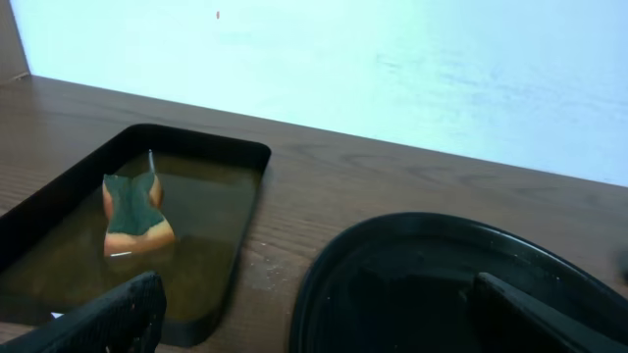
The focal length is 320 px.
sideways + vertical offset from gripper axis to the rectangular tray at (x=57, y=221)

left 9.6 inches; down 3.8 inches

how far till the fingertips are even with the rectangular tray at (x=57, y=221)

around 7.0 inches

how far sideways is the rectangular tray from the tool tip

left 9.6 inches

